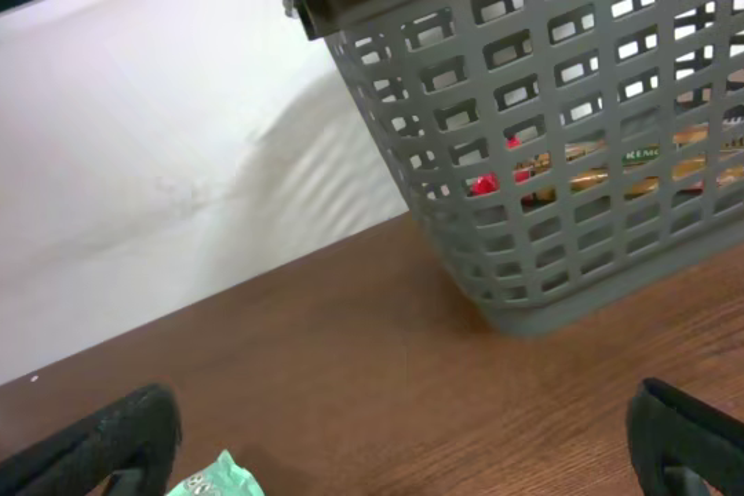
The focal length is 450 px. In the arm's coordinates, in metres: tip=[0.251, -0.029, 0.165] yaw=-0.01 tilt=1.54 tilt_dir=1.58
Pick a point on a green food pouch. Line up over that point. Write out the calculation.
Green food pouch: pixel (217, 477)
Where the gripper would land: below the image
Error right in the image ≈ -0.199 m
Error up in the image ≈ 0.128 m
Image right, in the arm's axes = (cos(yaw), sin(yaw)) = (cos(-0.01), sin(-0.01)) = (1.000, -0.010)
Image up, in the arm's axes = (-sin(yaw), cos(yaw)) = (0.010, 1.000)
Move = error right * image right + error up * image up = -0.199 * (1.000, -0.010) + 0.128 * (0.010, 1.000) = (-0.198, 0.130) m
Target = tip + move = (0.251, -0.029) + (-0.198, 0.130) = (0.053, 0.101) m
Distance to move = sqrt((-0.198)^2 + 0.130^2) = 0.237 m
Lined up before the move (within 0.02 m)? 0.237 >= 0.02, so no
